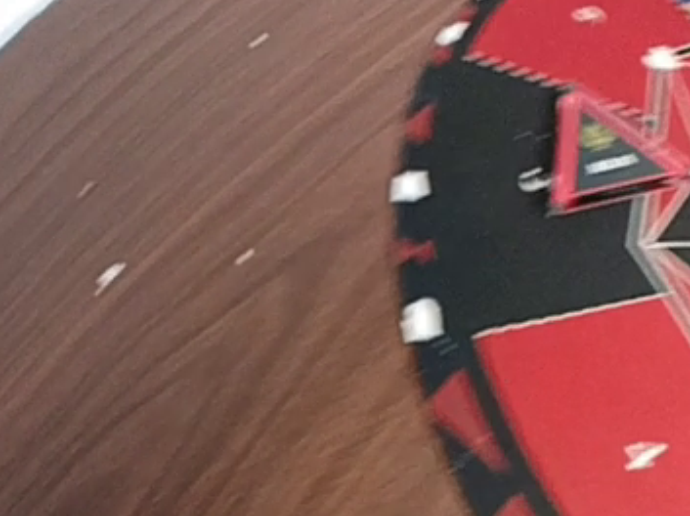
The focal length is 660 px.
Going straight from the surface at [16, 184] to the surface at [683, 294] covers 29 cm.
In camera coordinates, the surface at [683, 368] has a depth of 22 cm.
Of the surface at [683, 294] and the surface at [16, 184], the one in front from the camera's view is the surface at [683, 294].
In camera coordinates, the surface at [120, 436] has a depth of 22 cm.
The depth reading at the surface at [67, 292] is 25 cm.
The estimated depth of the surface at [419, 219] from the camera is 25 cm.
